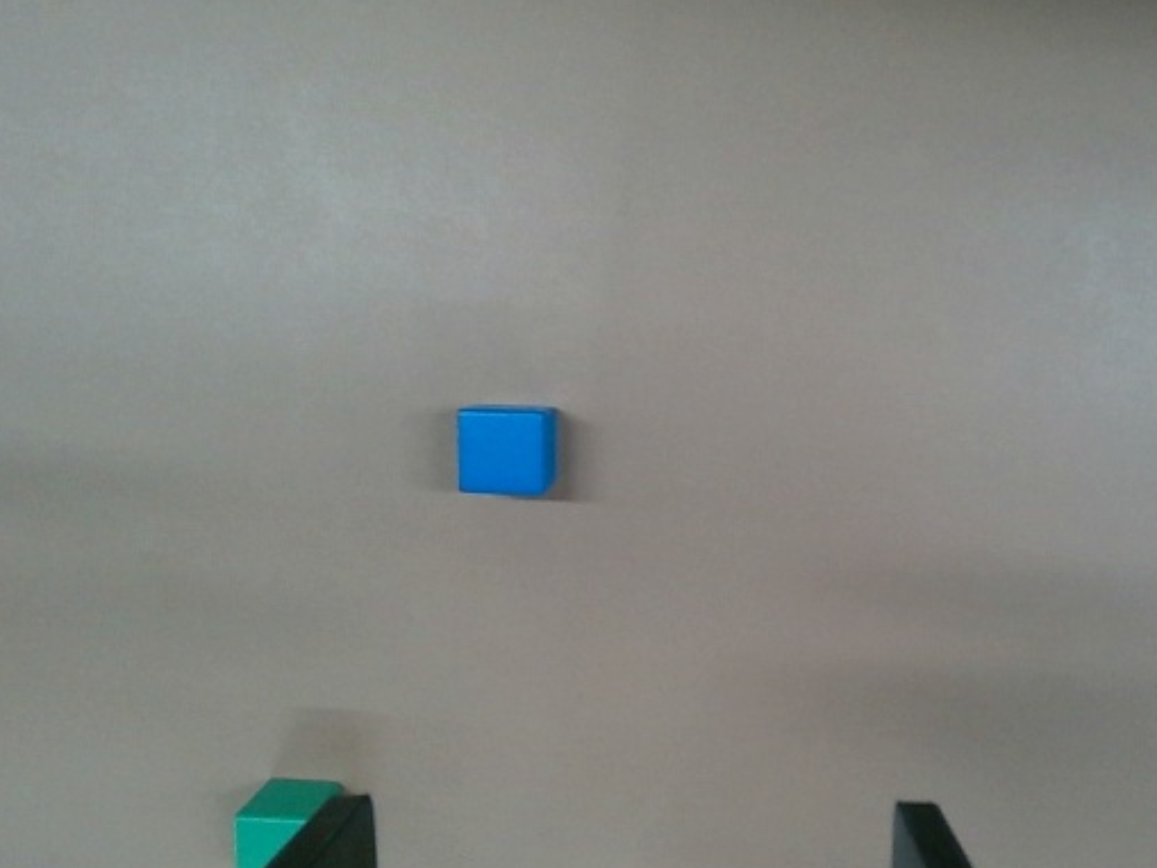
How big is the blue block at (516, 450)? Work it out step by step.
True size ≈ 5.6 cm
Endpoints: (458, 448), (556, 452)
Size in the image = √((556 - 458)² + (452 - 448)²) = 98 px
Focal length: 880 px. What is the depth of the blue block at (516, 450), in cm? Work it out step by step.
Depth = focal length × true size / size in the image = 880 × 5.6 / 98 = 50.3 cm
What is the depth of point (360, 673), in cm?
58.5
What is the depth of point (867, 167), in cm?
53.3
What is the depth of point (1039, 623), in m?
0.583
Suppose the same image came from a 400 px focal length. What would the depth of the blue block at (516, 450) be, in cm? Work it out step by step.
Depth = focal length × true size / size in the image = 400 × 5.6 / 98 = 22.9 cm
